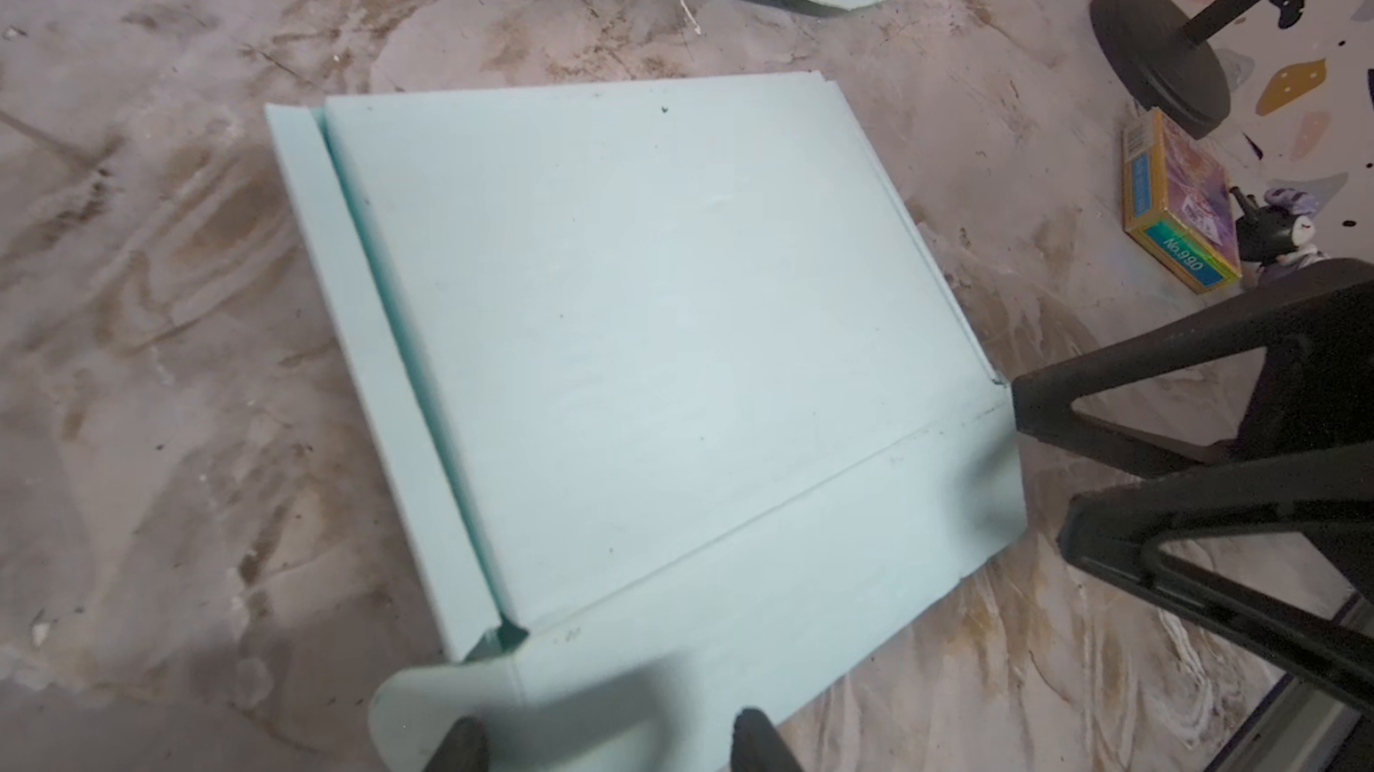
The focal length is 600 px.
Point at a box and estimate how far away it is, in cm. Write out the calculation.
Pixel: (1181, 222)
Edges: (1164, 115), (1187, 283)
Size in pixels = √((1187 − 1164)² + (283 − 115)²) = 170 px
Actual size ≈ 9.4 cm
Depth = focal length × actual size / size in pixels = 600 × 9.4 / 170 = 33.2 cm
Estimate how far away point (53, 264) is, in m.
0.13
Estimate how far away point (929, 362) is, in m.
0.16
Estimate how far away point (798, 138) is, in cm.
16.9
